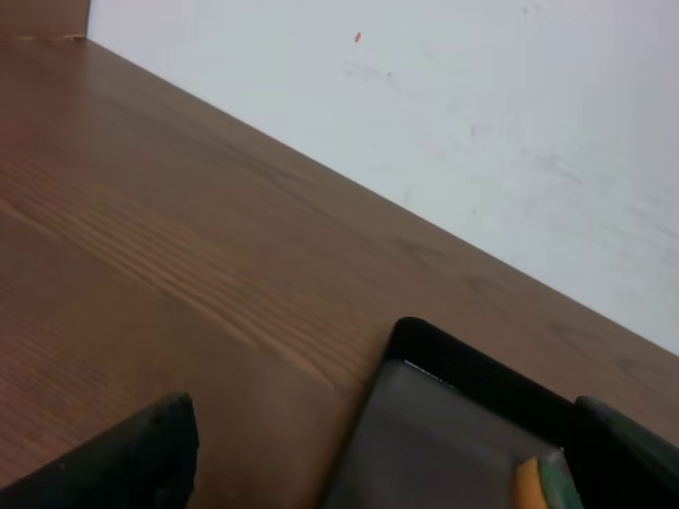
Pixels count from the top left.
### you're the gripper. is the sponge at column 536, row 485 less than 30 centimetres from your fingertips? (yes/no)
Yes.

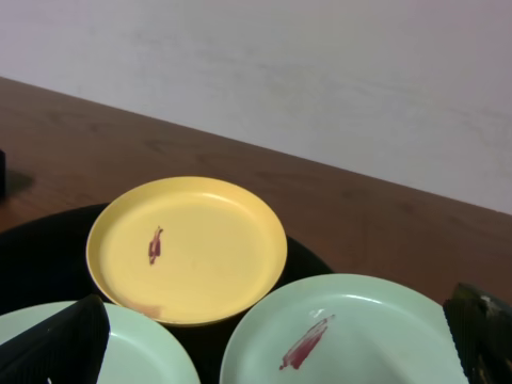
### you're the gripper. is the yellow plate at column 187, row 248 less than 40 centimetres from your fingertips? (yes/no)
Yes.

